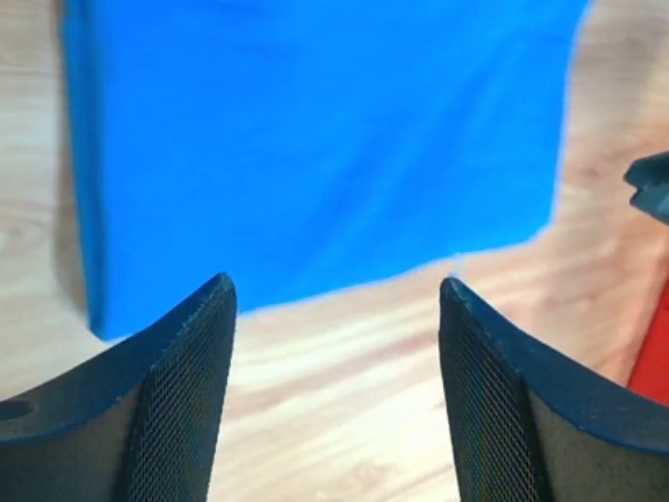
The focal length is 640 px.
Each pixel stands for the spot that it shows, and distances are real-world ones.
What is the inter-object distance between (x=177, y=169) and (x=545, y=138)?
7.71 inches

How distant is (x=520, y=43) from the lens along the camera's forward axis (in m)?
0.29

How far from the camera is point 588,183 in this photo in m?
0.43

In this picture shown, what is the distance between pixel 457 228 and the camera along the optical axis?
0.32 m

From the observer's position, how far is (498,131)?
308 millimetres

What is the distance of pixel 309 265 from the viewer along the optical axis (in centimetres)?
27.2

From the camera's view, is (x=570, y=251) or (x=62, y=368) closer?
(x=62, y=368)

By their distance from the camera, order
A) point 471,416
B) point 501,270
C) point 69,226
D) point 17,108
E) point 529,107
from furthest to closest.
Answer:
1. point 501,270
2. point 529,107
3. point 69,226
4. point 17,108
5. point 471,416

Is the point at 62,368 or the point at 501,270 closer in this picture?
the point at 62,368

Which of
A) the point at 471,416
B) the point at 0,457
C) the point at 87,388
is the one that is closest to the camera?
the point at 0,457

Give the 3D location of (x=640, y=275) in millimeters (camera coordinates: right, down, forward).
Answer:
(265, 21, 551)

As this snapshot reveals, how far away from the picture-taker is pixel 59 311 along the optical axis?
247mm

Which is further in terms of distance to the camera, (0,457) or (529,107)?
(529,107)

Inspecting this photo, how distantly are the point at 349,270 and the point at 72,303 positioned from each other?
11.5cm

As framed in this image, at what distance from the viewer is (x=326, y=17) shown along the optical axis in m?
0.23

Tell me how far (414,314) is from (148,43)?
0.24m

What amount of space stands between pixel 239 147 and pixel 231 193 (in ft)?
0.06

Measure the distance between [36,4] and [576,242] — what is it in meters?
0.38

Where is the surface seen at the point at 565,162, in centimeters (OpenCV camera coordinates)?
(14.7, -5.6, 40.0)

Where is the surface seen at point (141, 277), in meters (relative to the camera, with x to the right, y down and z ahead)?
(-0.069, 0.009, 0.231)

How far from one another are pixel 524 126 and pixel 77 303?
0.725 feet

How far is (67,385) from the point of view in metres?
0.09

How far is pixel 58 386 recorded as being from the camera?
0.279ft
